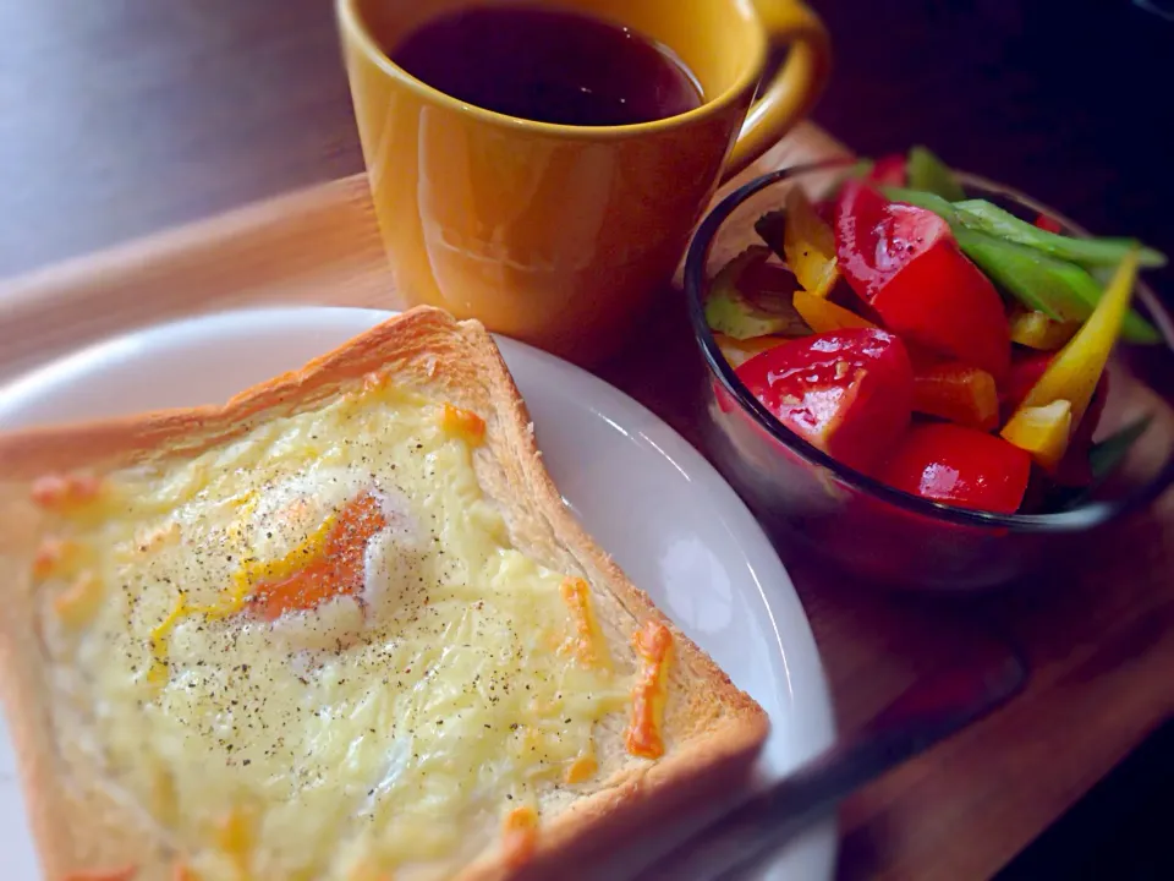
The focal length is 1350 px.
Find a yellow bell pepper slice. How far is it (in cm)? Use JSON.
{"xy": [1087, 348], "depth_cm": 25.6}
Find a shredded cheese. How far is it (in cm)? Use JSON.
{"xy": [649, 690], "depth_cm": 24.4}
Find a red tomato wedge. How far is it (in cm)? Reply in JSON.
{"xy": [919, 279], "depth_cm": 25.9}
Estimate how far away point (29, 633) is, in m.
0.235
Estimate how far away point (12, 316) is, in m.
0.289
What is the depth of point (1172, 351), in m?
0.287
